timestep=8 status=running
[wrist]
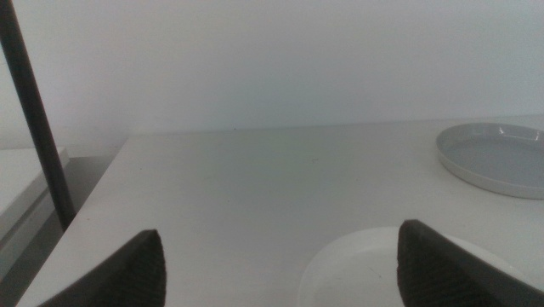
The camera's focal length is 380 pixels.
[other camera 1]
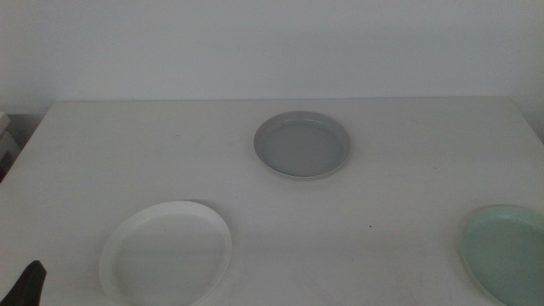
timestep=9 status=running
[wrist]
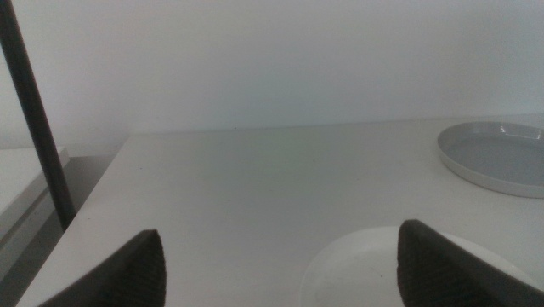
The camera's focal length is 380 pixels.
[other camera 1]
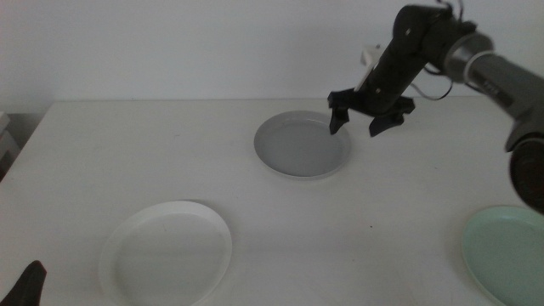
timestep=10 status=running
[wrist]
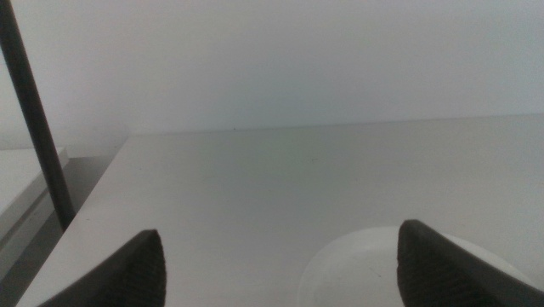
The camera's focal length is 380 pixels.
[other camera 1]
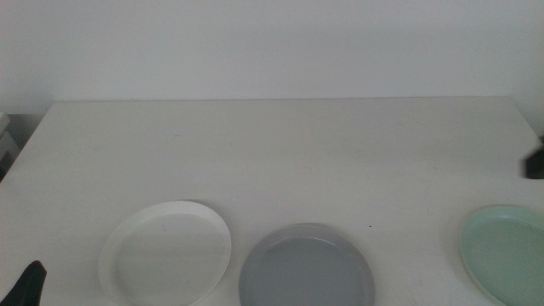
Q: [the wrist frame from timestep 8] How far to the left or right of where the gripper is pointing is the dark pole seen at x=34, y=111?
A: 24.1 centimetres to the left.
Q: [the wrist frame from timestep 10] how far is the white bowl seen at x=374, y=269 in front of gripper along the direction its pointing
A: Still 17.9 centimetres.
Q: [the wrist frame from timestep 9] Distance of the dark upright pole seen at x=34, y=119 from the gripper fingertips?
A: Close to 37.3 centimetres.
